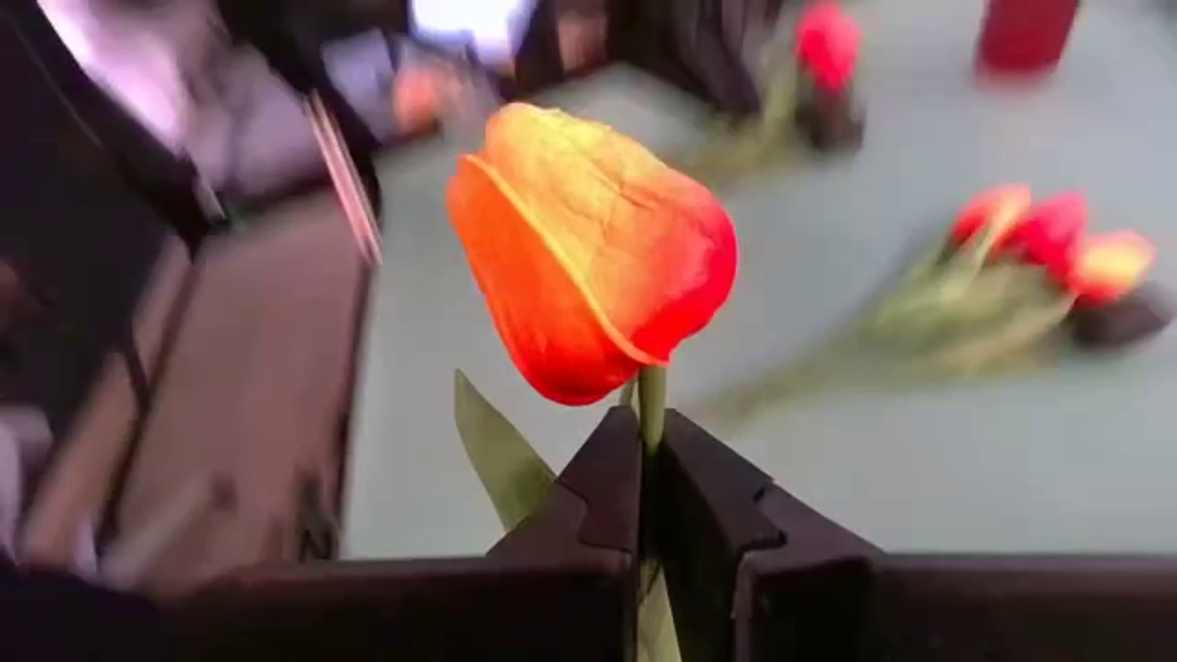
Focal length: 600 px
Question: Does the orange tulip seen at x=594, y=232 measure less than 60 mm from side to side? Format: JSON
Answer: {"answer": true}

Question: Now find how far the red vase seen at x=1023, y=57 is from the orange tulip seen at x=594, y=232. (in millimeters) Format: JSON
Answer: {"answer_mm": 531}

